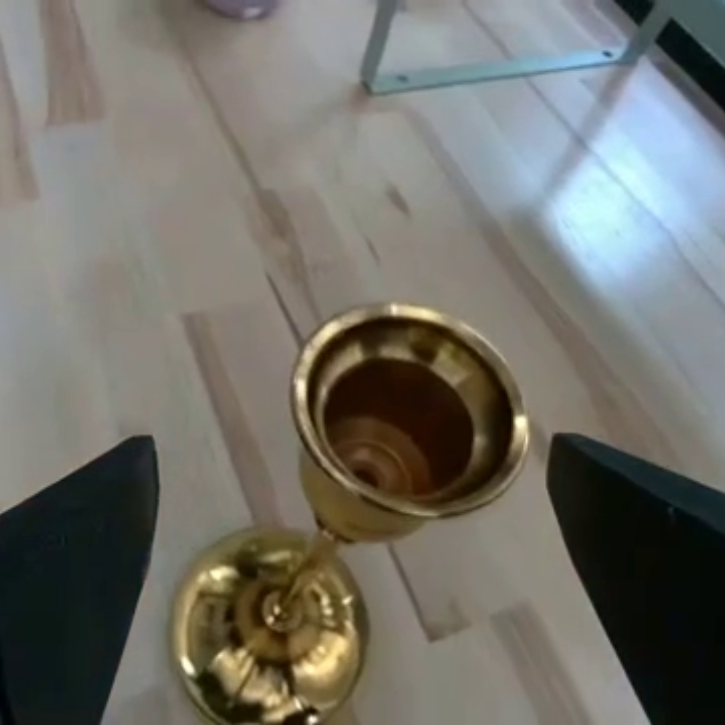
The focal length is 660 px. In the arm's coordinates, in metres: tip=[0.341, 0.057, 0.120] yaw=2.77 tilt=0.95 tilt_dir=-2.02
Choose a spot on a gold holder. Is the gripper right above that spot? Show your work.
Gold holder: at (252, 635)
Where the gripper would land: (298, 625)
Gap right in the picture ≈ -0.015 m
Gap up in the picture ≈ -0.004 m
Picture right, in the arm's axes = (cos(yaw), sin(yaw)) = (cos(2.77), sin(2.77)) = (-0.932, 0.363)
Picture up, in the arm's axes = (-sin(yaw), cos(yaw)) = (-0.363, -0.932)
Move = gap right × picture right + gap up × picture up = -0.015 × (-0.932, 0.363) + (-0.004) × (-0.363, -0.932) = (0.015, -0.002) m
New position = tip + move = (0.341, 0.057) + (0.015, -0.002) = (0.356, 0.055) m
Distance to move = √(0.015² + (-0.002)²) = 0.015 m
Lined up (within 0.02 m)? 0.015 < 0.02, so yes
